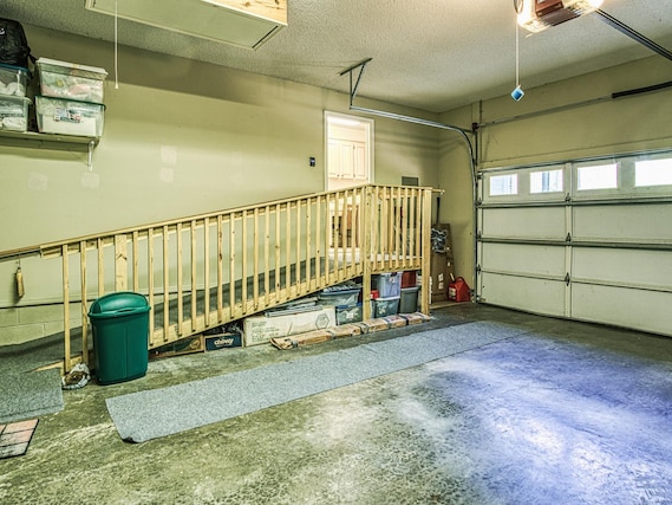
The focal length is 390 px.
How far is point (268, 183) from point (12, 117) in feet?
9.29

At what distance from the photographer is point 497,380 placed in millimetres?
3435

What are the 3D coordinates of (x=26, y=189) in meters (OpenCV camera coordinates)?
(-3.27, -0.66, 4.29)

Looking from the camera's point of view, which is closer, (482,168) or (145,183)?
(145,183)

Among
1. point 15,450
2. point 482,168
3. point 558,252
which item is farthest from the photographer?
point 482,168

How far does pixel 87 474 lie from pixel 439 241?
6.16 metres

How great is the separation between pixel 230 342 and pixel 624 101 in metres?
5.95

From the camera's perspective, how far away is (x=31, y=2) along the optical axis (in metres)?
3.79

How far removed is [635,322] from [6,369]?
7017 millimetres

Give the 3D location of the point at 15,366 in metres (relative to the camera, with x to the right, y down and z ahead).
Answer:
(-2.80, 0.99, 3.56)

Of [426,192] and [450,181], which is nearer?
[426,192]

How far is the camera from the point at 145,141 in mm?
4858

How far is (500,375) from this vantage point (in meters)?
3.55

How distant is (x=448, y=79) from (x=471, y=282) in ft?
11.5

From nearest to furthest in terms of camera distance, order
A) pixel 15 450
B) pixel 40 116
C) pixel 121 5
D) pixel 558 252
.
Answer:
pixel 15 450 < pixel 121 5 < pixel 40 116 < pixel 558 252

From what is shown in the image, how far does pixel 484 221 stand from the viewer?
6.91 meters

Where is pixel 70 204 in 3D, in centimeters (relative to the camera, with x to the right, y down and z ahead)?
(-295, -54, 450)

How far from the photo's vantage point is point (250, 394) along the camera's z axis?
10.5 ft

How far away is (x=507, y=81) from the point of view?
590 centimetres

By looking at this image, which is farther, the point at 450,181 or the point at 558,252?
the point at 450,181

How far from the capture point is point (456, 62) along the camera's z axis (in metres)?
5.16

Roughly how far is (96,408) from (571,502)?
3132 mm

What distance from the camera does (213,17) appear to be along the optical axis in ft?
10.6
